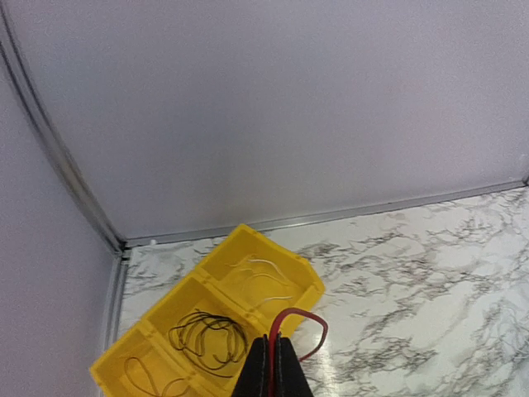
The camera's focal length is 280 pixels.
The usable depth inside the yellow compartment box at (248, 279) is 2.9 inches.
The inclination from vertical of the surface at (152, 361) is 87 degrees.
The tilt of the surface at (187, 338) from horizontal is 3 degrees.
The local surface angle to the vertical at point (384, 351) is 90 degrees.
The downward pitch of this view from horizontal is 44 degrees.
